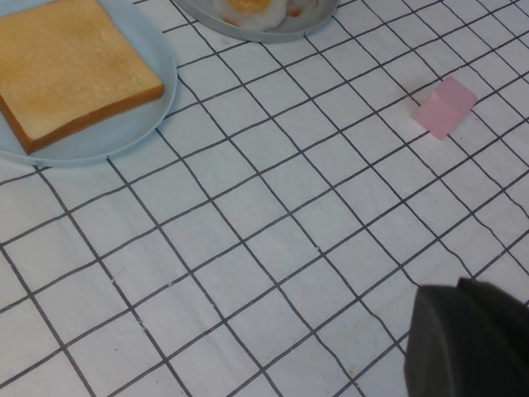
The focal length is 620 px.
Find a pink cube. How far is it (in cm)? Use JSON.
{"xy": [444, 110], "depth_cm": 58.3}
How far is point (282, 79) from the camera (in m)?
0.593
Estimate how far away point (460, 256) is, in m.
0.516
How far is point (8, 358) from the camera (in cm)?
37.3
